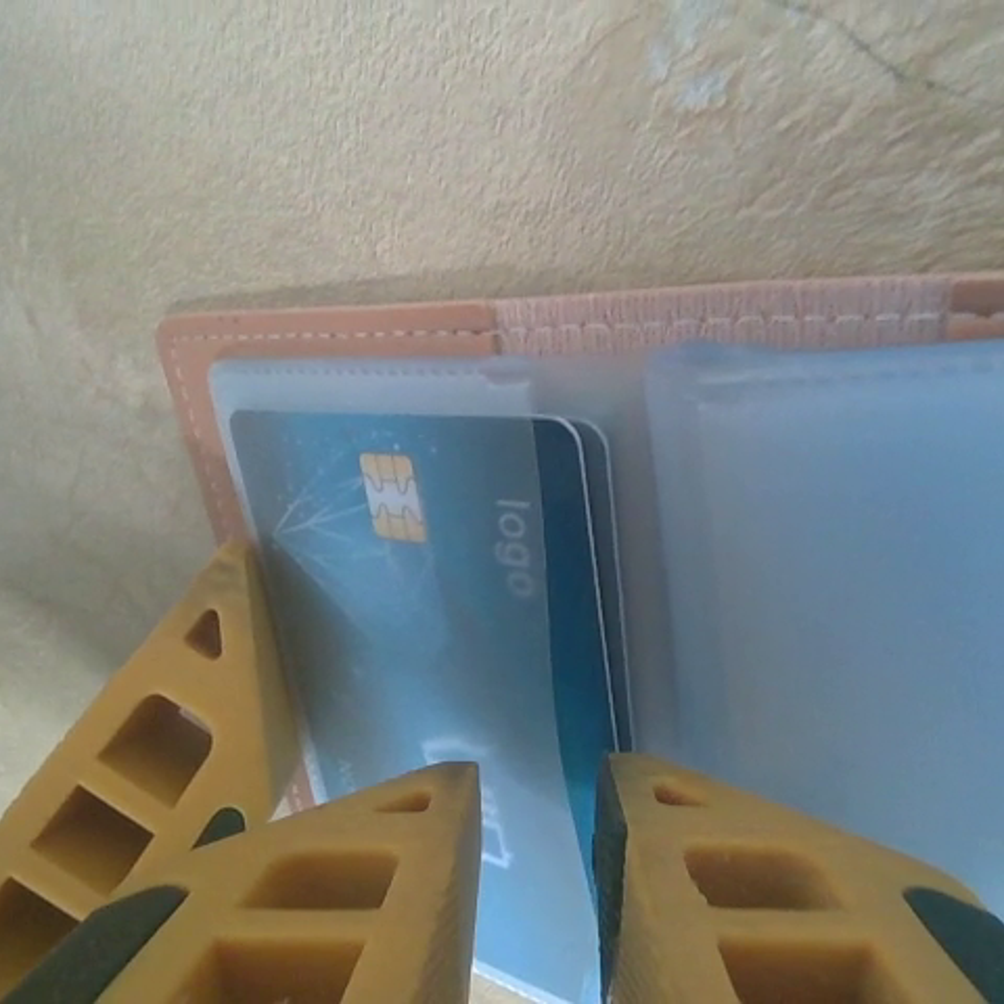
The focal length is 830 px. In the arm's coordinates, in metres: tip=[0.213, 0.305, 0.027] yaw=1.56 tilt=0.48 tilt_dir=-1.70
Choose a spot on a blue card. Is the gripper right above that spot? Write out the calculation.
Blue card: at (442, 607)
Going straight down, the gripper lands at: (572, 755)
Offset right in the image ≈ -0.017 m
Offset up in the image ≈ 0.017 m
Image right, in the arm's axes = (cos(yaw), sin(yaw)) = (cos(1.56), sin(1.56)) = (0.011, 1.000)
Image up, in the arm's axes = (-sin(yaw), cos(yaw)) = (-1.000, 0.011)
Move = offset right × image right + offset up × image up = -0.017 × (0.011, 1.000) + 0.017 × (-1.000, 0.011) = (-0.017, -0.017) m
New position = tip + move = (0.213, 0.305) + (-0.017, -0.017) = (0.196, 0.288) m
Length of the move = √((-0.017)² + (-0.017)²) = 0.024 m
Lined up (within 0.02 m)? 0.024 ≥ 0.02, so no
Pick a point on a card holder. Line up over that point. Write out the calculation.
Card holder: at (712, 314)
Going straight down, the gripper lands at: (572, 755)
Offset right in the image ≈ 0.011 m
Offset up in the image ≈ 0.053 m
Image right, in the arm's axes = (cos(yaw), sin(yaw)) = (cos(1.56), sin(1.56)) = (0.011, 1.000)
Image up, in the arm's axes = (-sin(yaw), cos(yaw)) = (-1.000, 0.011)
Move = offset right × image right + offset up × image up = 0.011 × (0.011, 1.000) + 0.053 × (-1.000, 0.011) = (-0.053, 0.012) m
New position = tip + move = (0.213, 0.305) + (-0.053, 0.012) = (0.160, 0.317) m
Length of the move = √((-0.053)² + 0.012²) = 0.054 m
Lined up before moving (within 0.02 m)? 0.054 ≥ 0.02, so no
